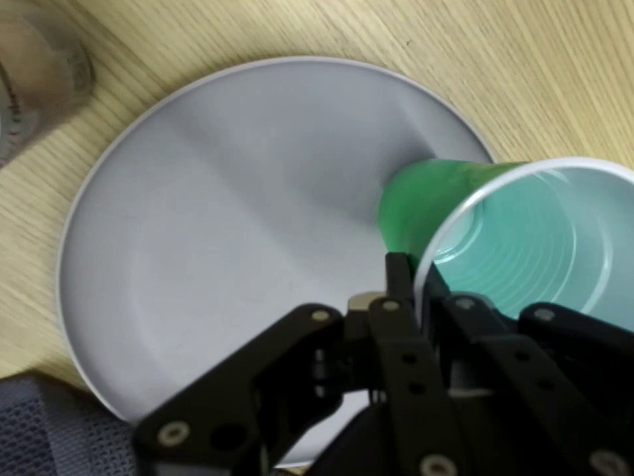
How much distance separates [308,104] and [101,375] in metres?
0.197

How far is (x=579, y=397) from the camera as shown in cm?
8.8

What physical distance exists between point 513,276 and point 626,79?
0.513 feet

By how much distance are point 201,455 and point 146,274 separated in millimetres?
203

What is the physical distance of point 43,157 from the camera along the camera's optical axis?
244mm

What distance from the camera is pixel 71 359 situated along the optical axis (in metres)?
0.292

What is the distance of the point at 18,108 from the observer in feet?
0.475

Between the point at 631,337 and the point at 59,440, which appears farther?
the point at 59,440

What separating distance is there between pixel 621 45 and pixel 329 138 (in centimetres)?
17.7

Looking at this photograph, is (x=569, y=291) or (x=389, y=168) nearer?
(x=569, y=291)

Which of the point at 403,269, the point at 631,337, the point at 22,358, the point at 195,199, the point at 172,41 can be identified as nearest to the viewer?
the point at 631,337

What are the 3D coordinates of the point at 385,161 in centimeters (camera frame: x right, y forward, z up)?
(3.9, 27.4, 4.3)

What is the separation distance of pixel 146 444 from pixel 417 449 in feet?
0.149

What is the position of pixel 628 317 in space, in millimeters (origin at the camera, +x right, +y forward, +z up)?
(110, 171, -28)

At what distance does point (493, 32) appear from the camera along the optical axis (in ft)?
0.857

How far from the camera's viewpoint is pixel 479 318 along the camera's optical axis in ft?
0.403

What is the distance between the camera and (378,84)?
0.833ft

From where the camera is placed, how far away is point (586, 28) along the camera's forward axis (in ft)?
0.885

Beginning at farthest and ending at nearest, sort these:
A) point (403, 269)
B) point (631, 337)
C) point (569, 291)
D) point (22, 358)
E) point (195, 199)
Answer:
point (22, 358) > point (195, 199) > point (569, 291) > point (403, 269) > point (631, 337)

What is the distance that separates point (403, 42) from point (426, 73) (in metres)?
0.021

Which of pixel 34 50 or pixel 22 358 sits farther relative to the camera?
pixel 22 358

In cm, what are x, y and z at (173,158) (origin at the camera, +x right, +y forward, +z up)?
(-7.4, 25.1, 4.1)

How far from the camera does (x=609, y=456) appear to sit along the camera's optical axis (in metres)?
0.072
